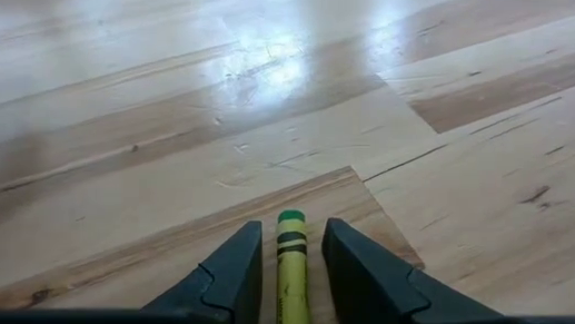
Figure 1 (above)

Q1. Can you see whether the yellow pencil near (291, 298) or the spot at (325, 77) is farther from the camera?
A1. The spot at (325, 77)

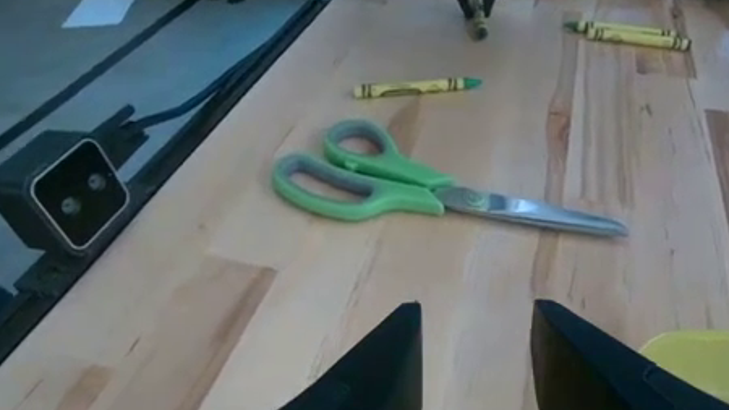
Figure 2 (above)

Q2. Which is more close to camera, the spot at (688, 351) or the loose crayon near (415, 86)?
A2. The spot at (688, 351)

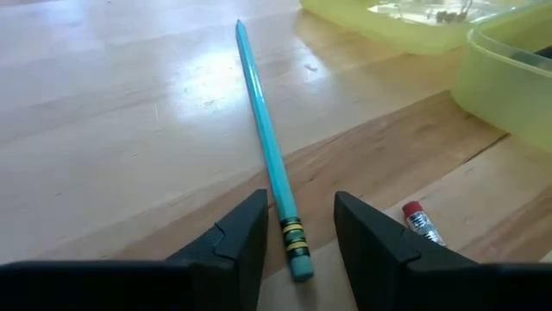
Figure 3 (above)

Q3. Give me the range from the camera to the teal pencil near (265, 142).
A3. 0.135 m

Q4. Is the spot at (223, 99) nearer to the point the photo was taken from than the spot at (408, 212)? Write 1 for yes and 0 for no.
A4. 0

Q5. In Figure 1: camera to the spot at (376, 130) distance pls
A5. 0.125 m

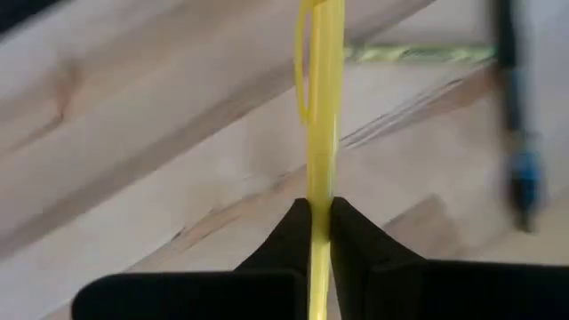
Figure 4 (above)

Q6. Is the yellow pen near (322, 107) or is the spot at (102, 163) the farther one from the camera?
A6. The spot at (102, 163)

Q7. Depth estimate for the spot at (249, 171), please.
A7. 0.148 m

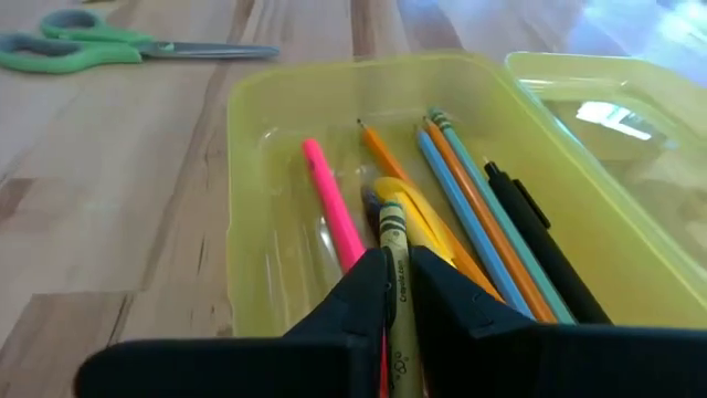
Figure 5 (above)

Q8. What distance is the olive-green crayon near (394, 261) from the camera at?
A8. 0.100 m

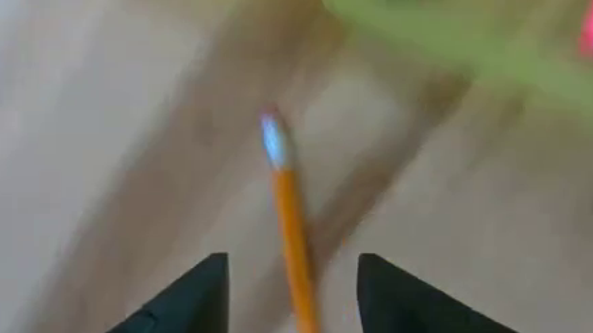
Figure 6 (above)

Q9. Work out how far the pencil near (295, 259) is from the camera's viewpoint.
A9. 0.158 m

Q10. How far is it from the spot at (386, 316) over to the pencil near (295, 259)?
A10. 0.074 m

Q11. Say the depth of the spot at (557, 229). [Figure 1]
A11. 0.100 m

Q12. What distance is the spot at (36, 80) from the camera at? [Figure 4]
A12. 0.142 m

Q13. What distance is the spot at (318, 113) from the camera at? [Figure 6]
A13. 0.161 m

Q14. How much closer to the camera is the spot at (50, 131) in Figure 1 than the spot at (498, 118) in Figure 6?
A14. 0.027 m

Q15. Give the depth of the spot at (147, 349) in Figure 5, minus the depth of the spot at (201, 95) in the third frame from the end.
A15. -0.111 m

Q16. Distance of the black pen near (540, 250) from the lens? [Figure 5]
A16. 0.151 m

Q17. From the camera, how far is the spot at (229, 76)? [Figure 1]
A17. 0.146 m

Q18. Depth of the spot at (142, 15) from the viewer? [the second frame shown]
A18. 2.558 m

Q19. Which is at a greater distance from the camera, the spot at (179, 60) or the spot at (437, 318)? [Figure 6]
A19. The spot at (179, 60)

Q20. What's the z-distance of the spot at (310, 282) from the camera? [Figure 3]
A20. 0.097 m

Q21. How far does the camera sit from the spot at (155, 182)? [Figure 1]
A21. 0.114 m

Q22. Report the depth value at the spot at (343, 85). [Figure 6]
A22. 0.161 m

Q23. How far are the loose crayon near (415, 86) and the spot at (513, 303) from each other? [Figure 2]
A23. 0.189 m

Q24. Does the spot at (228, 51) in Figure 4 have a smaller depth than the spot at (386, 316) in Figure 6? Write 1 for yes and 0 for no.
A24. 0

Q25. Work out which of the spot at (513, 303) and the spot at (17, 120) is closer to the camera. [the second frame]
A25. The spot at (513, 303)

